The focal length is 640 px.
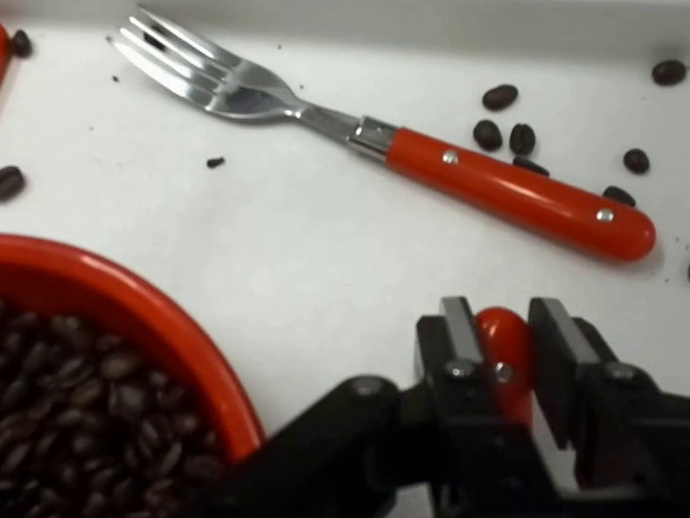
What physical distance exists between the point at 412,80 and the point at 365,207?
5.1 centimetres

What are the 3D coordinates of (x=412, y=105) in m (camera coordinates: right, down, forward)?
(0.023, -0.053, 0.222)

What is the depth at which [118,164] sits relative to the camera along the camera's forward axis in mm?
228

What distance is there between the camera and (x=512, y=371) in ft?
0.518

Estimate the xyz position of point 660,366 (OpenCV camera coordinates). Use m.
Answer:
(0.093, 0.032, 0.183)

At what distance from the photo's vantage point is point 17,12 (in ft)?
0.810

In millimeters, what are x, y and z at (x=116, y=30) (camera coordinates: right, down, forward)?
(-84, -85, 245)

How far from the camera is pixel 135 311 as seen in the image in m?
0.157

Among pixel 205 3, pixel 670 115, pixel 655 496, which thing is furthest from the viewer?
pixel 205 3

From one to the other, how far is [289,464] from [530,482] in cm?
3.7

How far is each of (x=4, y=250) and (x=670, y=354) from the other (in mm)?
183

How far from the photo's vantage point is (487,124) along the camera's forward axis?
21.2 cm

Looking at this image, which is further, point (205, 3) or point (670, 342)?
point (205, 3)

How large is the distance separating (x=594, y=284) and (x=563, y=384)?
0.070 meters

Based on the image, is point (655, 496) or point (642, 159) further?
point (642, 159)

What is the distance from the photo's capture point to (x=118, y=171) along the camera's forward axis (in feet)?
0.744

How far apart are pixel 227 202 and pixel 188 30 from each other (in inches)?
2.80

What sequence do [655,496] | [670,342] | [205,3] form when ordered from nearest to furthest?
1. [655,496]
2. [670,342]
3. [205,3]

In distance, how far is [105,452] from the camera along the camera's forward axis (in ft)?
0.551

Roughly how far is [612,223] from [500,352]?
59mm

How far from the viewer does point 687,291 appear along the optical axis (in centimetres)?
18.9

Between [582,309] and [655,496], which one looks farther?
[582,309]

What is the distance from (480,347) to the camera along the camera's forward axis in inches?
5.47
